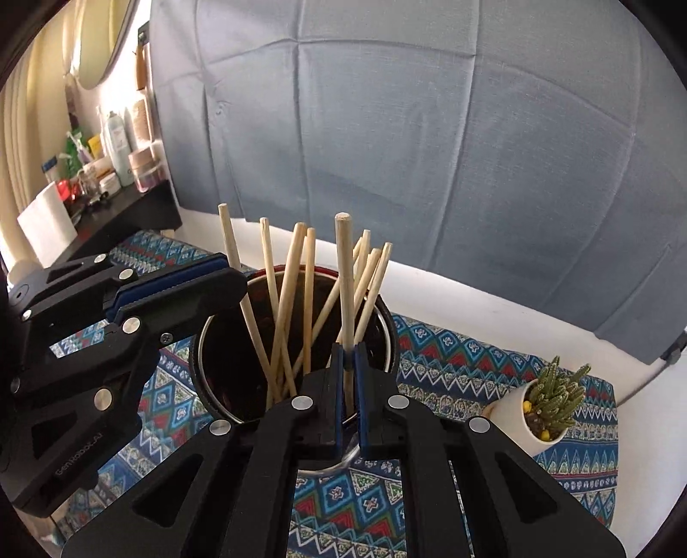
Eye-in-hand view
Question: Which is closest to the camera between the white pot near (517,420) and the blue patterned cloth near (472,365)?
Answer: the white pot

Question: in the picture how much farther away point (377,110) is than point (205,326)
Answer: approximately 0.131 meters

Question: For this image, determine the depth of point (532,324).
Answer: approximately 0.355 meters

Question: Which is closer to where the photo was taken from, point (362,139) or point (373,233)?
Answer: point (362,139)

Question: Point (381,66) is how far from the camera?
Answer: approximately 0.216 meters

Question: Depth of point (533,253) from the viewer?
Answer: approximately 0.284 meters

